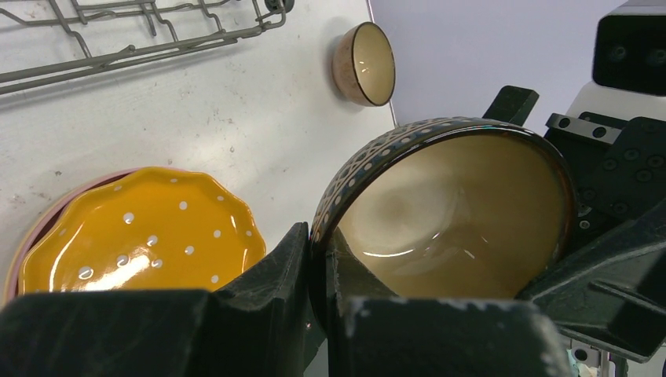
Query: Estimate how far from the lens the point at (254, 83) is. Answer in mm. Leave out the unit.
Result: 434
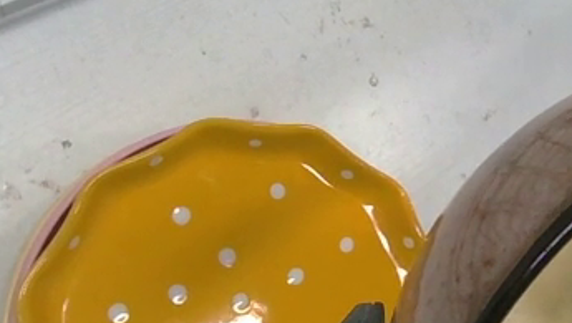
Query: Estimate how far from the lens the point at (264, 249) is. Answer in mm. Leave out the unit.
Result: 343
